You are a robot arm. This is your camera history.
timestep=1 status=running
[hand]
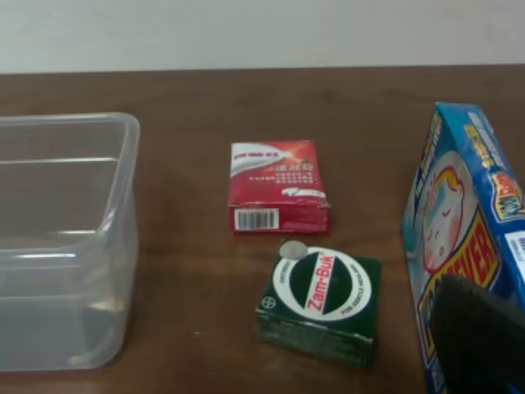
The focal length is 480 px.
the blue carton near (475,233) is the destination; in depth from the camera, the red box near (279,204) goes closer
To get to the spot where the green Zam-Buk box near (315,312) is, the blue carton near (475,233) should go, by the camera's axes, 2.5in to the left, 2.0in down and 1.6in forward.
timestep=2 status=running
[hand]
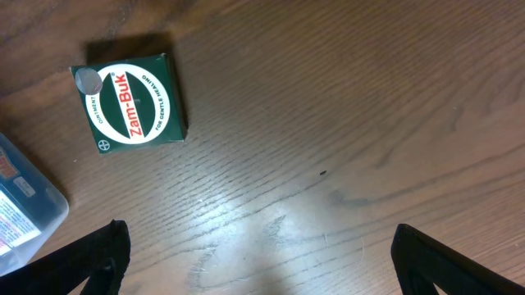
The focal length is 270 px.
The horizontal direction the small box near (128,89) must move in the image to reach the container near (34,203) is left.
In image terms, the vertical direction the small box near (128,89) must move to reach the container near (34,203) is down.
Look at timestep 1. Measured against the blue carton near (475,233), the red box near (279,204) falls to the left in the image.
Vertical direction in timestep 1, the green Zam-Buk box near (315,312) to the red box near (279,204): up.
